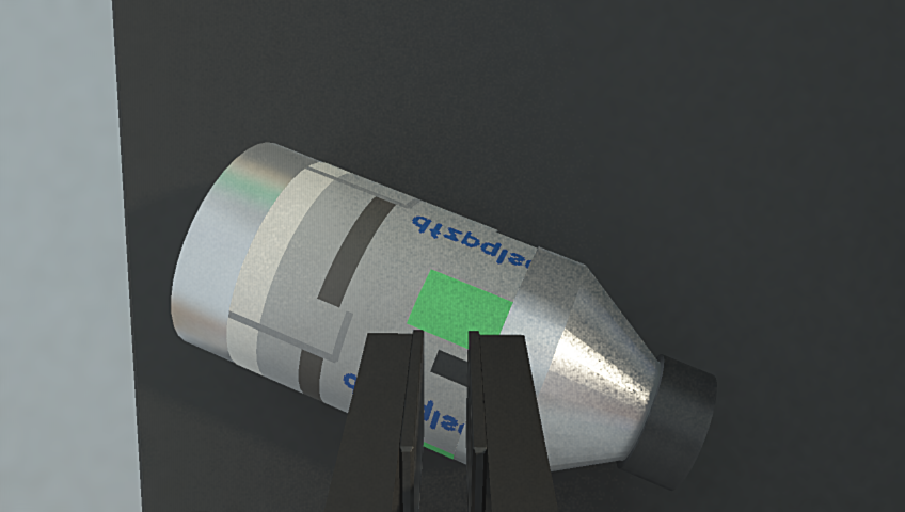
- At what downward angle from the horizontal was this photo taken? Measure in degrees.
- 81 degrees.
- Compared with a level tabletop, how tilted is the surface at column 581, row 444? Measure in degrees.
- 46 degrees.
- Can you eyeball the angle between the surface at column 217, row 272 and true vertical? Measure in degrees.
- 77 degrees.
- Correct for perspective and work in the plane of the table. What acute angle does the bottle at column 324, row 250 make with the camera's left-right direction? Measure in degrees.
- 22 degrees.
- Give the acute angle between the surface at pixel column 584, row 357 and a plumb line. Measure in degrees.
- 54 degrees.
